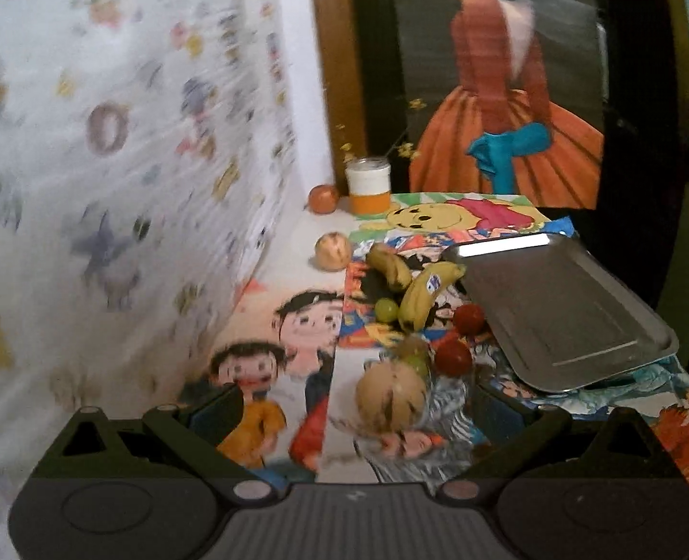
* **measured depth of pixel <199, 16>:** 25.4 centimeters.
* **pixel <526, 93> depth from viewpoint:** 76.3 centimeters.
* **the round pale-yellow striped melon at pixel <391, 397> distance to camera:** 22.0 centimeters.
